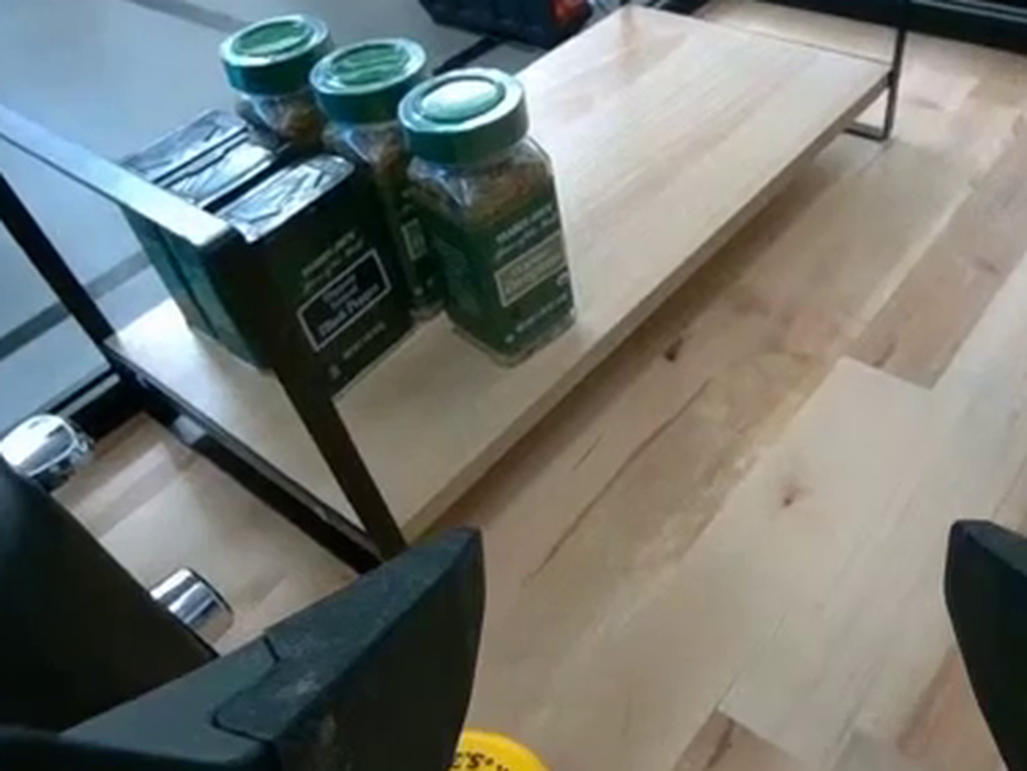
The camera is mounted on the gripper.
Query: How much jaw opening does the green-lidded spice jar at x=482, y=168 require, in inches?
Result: 1.9 in
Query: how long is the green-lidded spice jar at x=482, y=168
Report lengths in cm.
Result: 11.2 cm
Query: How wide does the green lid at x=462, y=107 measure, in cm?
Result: 4.3 cm
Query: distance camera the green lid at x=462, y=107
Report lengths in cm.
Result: 30.7 cm
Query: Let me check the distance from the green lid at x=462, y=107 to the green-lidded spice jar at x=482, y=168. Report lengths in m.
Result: 0.021 m
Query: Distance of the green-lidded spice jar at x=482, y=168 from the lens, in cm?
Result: 31.4 cm
